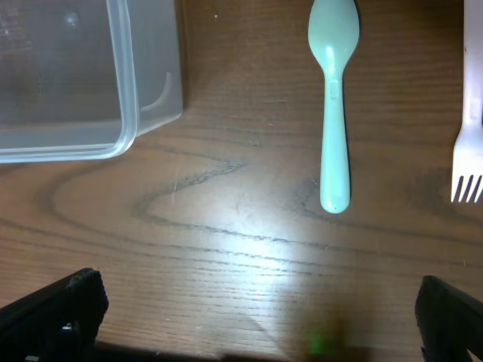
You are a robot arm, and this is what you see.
Seen from the camera, the fork lies at a depth of 22 centimetres.
Along the gripper's pointing direction, the container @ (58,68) lies ahead of the fingertips by 20 centimetres.
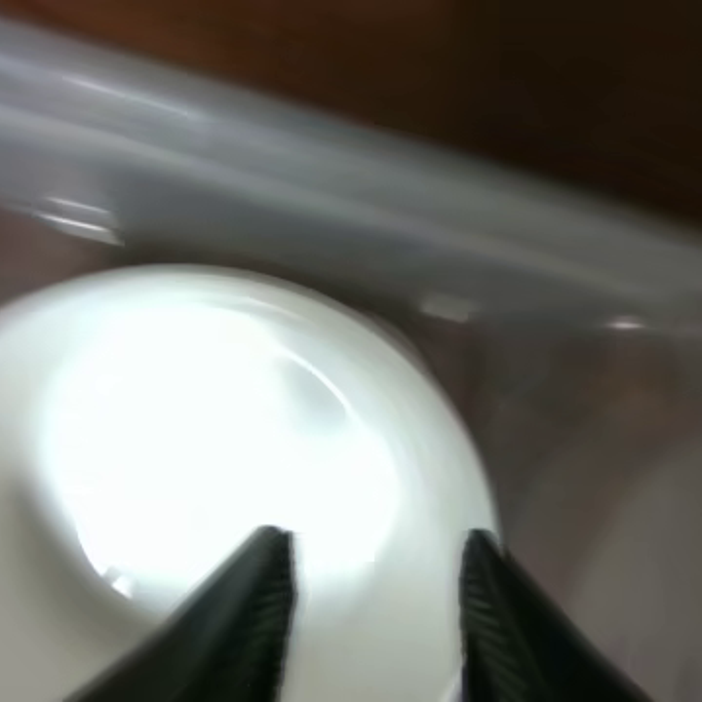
Seen from the camera, the container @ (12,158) lies at a depth of 15 centimetres.
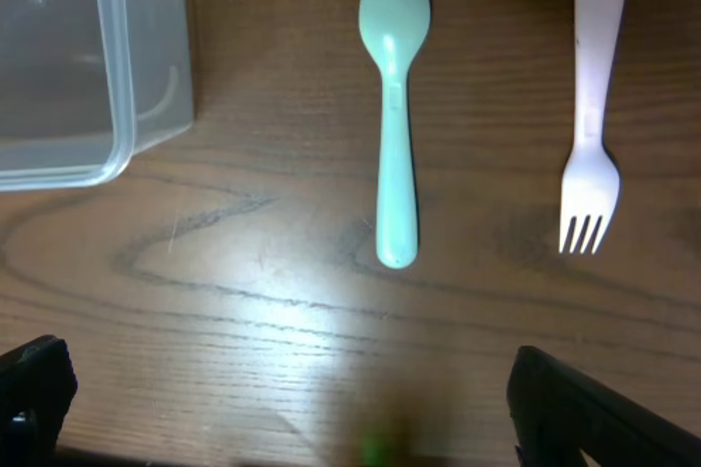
Seen from the camera, the fork lies at a depth of 22 centimetres.
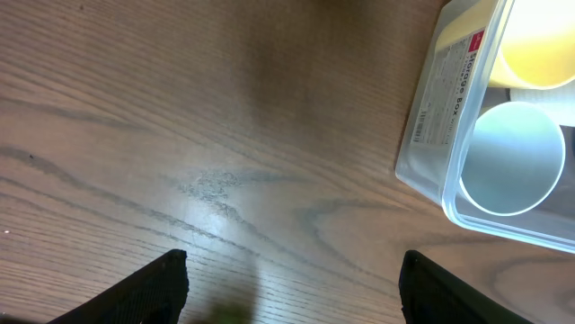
Seen from the camera, the printed label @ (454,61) lies at a depth of 20 centimetres.
